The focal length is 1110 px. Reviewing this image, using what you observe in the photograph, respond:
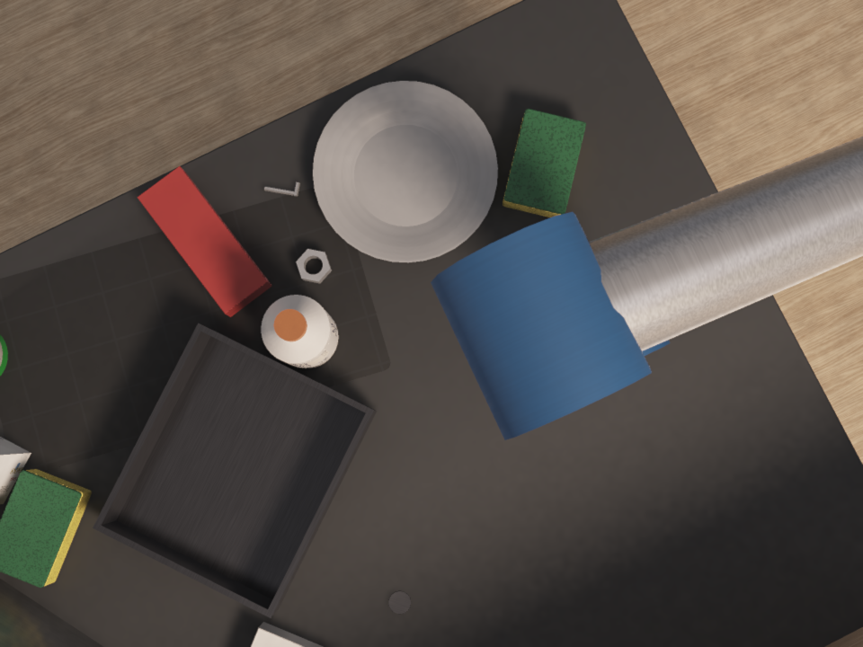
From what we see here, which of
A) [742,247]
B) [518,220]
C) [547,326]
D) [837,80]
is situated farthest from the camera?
[837,80]

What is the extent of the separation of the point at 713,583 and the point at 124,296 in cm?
69.3

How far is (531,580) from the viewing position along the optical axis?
1158 millimetres

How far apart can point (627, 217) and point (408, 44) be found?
38.89 inches

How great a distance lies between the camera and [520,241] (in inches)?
22.31

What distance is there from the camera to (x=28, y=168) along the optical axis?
2.04 m

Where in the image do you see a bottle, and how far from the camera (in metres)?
(299, 332), 1.037 metres

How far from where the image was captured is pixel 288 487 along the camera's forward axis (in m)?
1.16

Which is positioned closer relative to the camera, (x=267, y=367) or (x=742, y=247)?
(x=742, y=247)

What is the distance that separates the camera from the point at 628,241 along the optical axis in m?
0.60

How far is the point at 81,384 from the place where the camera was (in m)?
1.18

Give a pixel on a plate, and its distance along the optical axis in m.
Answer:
[404, 172], 1.193 m

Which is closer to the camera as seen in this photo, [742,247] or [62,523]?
[742,247]

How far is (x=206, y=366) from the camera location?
117.5 cm

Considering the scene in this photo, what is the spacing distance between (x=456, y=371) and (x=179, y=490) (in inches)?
12.49

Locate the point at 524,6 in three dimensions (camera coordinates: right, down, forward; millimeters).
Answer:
(102, -348, 1215)

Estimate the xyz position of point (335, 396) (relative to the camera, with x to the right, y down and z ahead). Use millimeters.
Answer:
(-97, 74, 1118)

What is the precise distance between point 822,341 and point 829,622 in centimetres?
94.5

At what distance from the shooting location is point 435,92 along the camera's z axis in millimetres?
1182
